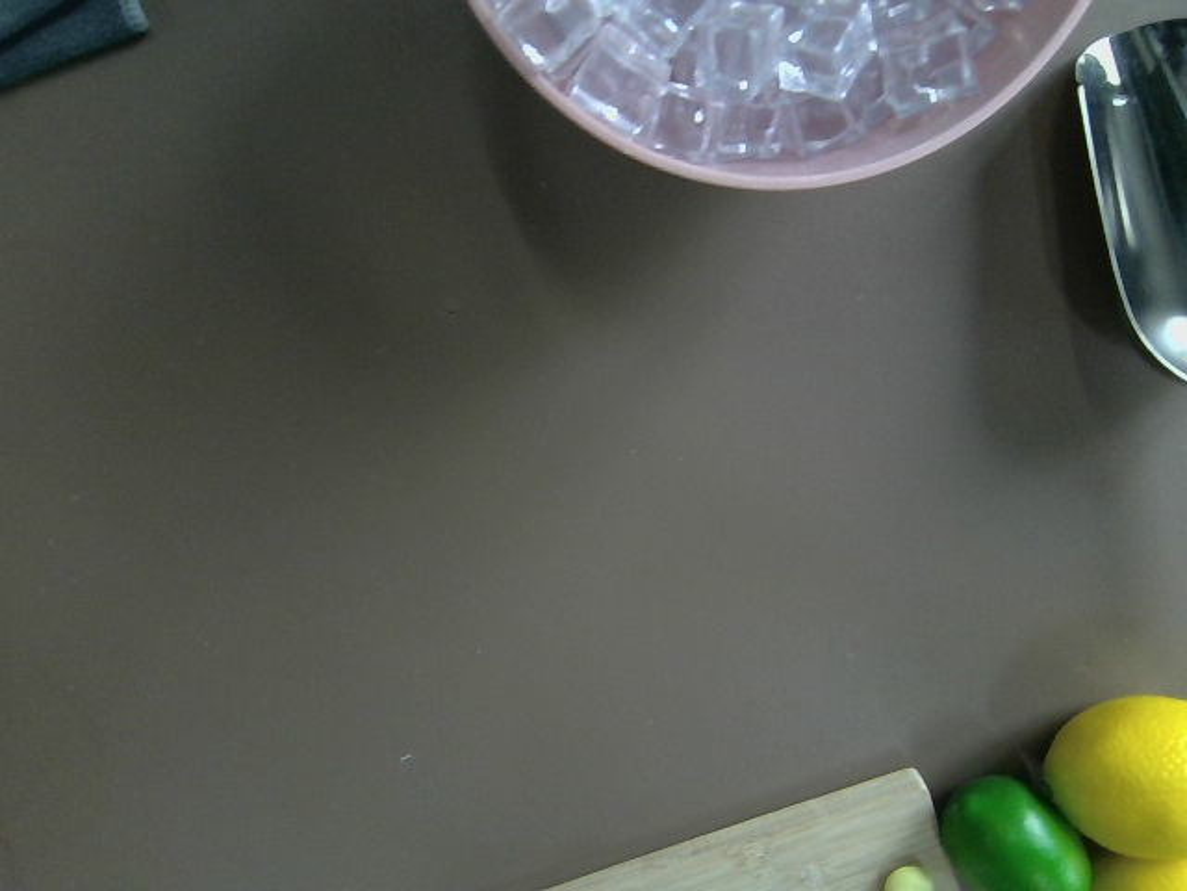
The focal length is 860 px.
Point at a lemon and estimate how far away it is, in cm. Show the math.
Position in the image: (1115, 765)
Edges: (1115, 700), (1115, 851)
Span in the image = 851 - 700 = 151 px
Actual span ≈ 6.2 cm
Distance = focal length * actual span / span in the image = 860 * 6.2 / 151 = 35.3 cm
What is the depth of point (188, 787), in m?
0.391
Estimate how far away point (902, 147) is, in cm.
26.2
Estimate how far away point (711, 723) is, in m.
0.391
